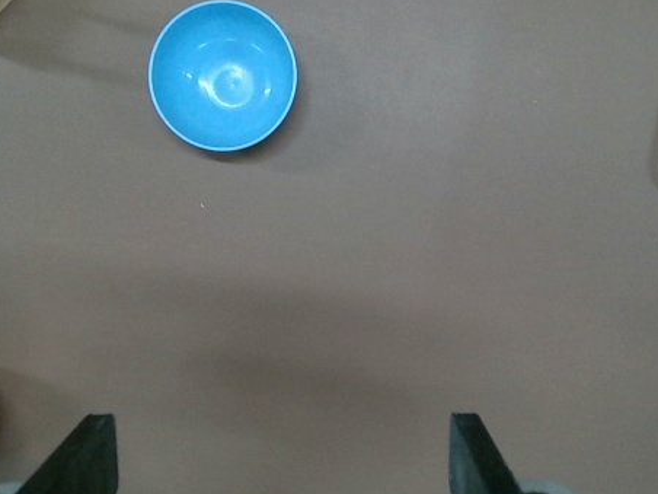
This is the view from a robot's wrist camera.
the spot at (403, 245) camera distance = 57 cm.
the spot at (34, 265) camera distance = 58 cm.
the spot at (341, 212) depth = 56 cm.
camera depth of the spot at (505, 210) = 56 cm.
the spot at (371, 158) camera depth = 55 cm.
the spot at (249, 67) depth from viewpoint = 53 cm.
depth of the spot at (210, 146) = 52 cm.
